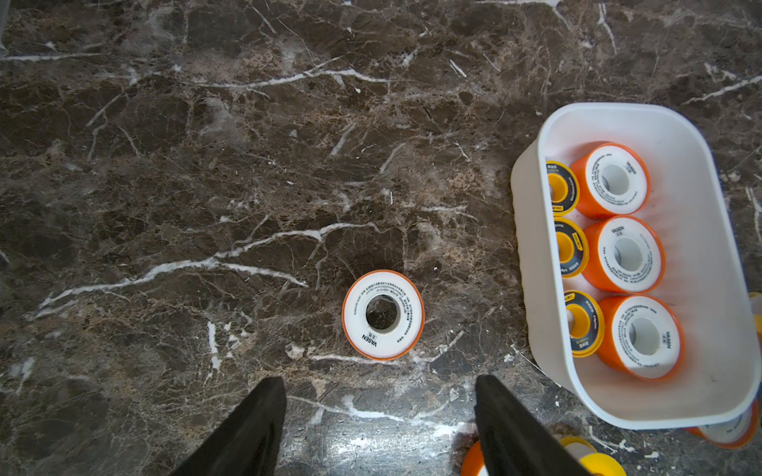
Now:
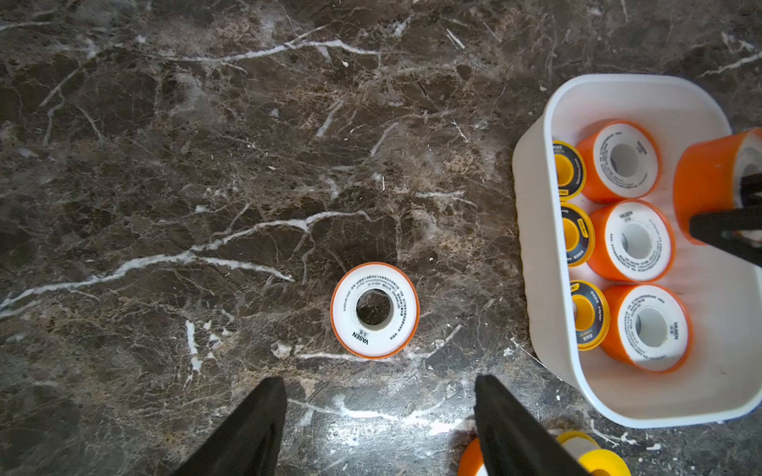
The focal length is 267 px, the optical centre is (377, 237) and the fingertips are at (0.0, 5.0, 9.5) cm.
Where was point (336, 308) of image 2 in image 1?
[347, 312]
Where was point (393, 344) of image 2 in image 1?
[400, 347]
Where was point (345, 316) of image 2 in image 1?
[355, 320]
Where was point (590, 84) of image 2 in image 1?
[581, 111]
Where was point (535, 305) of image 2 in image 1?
[533, 313]
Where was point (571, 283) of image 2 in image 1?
[566, 293]
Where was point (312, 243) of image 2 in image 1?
[325, 252]
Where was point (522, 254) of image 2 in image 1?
[521, 265]
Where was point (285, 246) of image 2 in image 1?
[300, 254]
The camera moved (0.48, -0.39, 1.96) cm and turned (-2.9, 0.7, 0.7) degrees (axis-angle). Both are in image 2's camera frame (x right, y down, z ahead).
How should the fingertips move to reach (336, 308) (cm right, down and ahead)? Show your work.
Match in image 1: (347, 312)
Lens distortion: small, but non-square pixels can throw off triangulation
Depth by eye ~ 21.3 cm
Right of the camera ~ -3.3 cm
Down from the camera ~ 5.3 cm
Offset = (right, down, depth) - fingertips = (-3.3, 5.3, 21.3) - (0.0, 5.0, 9.5) = (-3.3, 0.3, 11.8) cm
Would closing now pinch that exact spot? no
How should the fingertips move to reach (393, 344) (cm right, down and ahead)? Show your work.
Match in image 1: (400, 347)
Lens distortion: small
With the camera's turn undone = (400, 347) rotated by (2.9, -0.7, -0.7) degrees = (398, 331)
Disparity in y = 331 - 344 = -13 px
Pixels from centre = 331 - 237 = 94 px
Depth = (focal length * move down - pixels from centre * move ahead) / disparity = (267 * (-0.39) - 94 * 1.96) / (-13) = (-104.13 - 184.24) / (-13) = -288.37 / (-13) = 22.2 cm
Right of the camera ~ 1.3 cm
Down from the camera ~ 8.3 cm
Offset = (right, down, depth) - fingertips = (1.3, 8.3, 22.2) - (0.0, 5.0, 9.5) = (1.3, 3.3, 12.7) cm
Would closing now pinch that exact spot? no
